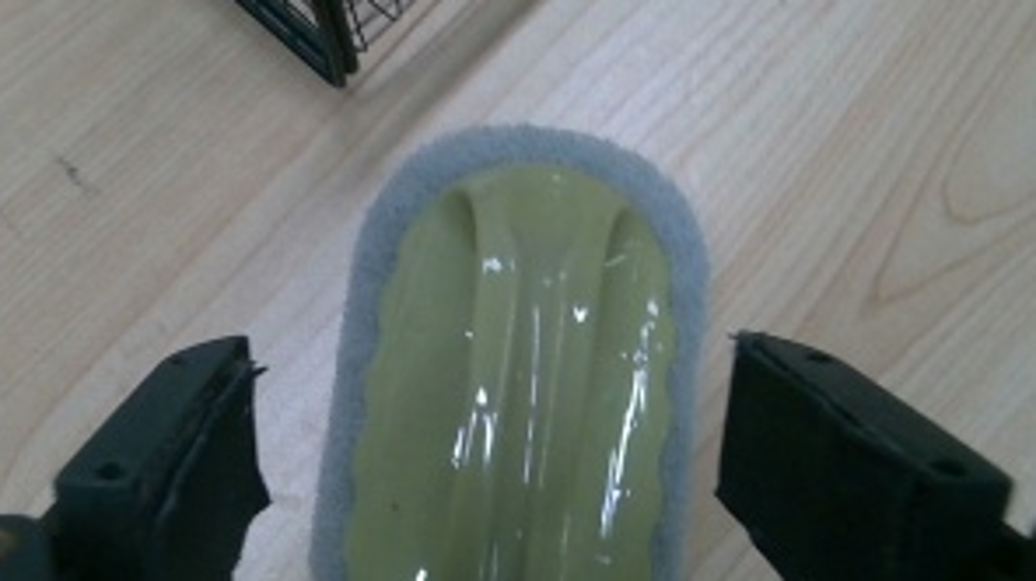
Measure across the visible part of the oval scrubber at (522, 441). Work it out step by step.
Real size ~ 8.3 cm
Opposite edges: (333, 423), (684, 458)
Size in the image = sqrt((684 - 333)**2 + (458 - 423)**2) = 353 px
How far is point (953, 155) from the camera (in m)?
0.184
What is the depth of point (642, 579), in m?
0.147
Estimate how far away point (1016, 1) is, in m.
0.188
